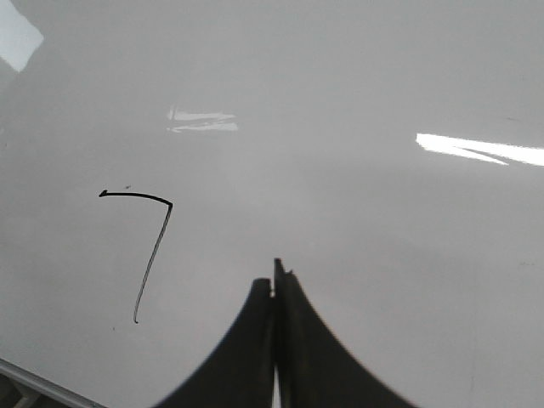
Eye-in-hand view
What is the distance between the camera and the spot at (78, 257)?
468 millimetres
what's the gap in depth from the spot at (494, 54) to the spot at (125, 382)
148 millimetres
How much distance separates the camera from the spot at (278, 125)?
372 millimetres
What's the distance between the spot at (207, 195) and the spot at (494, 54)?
264 millimetres
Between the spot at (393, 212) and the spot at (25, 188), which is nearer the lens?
the spot at (393, 212)
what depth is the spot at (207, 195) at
404 millimetres
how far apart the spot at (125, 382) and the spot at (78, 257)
145 millimetres
